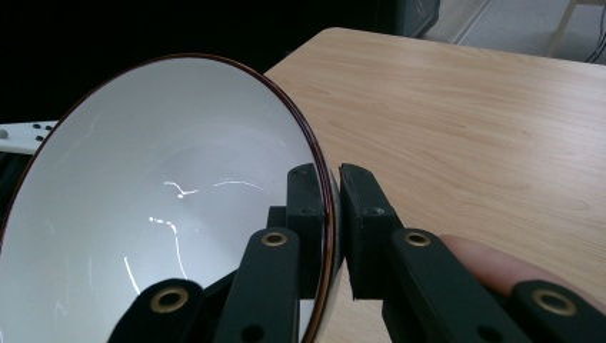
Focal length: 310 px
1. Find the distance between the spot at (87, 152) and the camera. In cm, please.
Close to 15.4 cm.
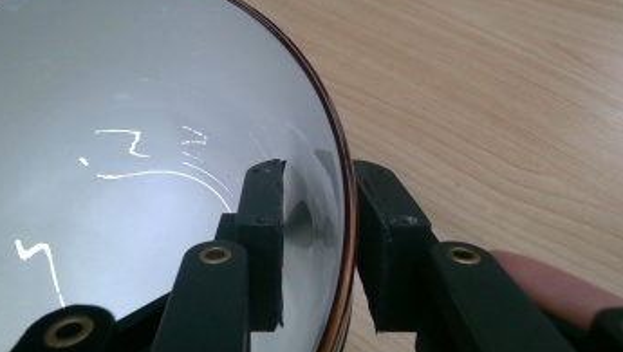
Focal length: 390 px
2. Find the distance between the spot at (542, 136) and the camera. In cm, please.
Close to 21.9 cm.
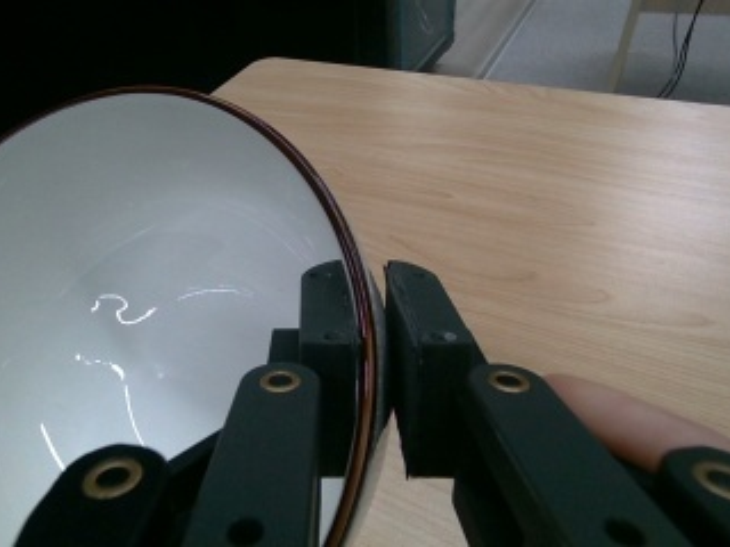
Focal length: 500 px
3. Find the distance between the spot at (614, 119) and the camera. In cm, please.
Close to 43.8 cm.
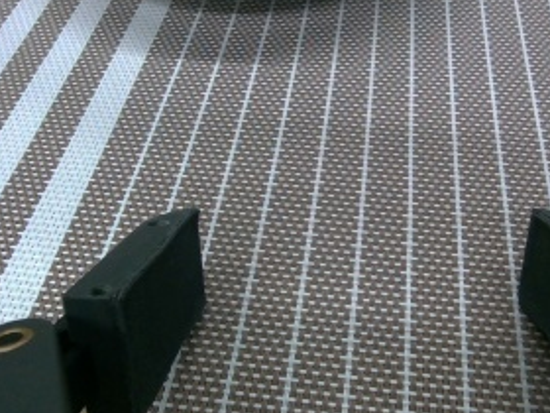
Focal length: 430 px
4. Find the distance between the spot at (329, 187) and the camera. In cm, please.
Close to 11.6 cm.
